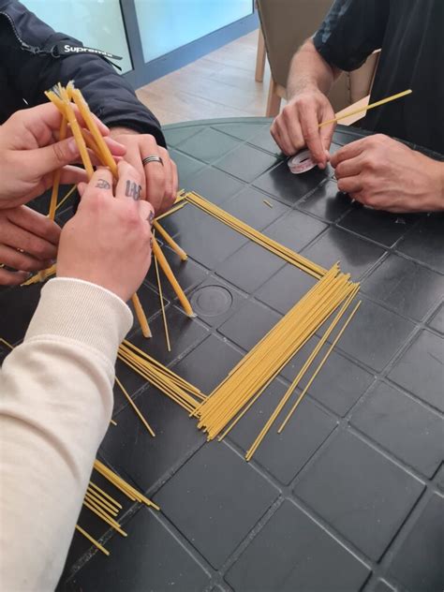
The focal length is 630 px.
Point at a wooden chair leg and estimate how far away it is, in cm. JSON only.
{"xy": [259, 57], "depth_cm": 204.2}
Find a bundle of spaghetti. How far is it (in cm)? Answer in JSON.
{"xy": [273, 352], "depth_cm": 64.9}
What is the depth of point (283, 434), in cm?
58.9
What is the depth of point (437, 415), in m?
0.593
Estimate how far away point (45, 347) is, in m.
0.503
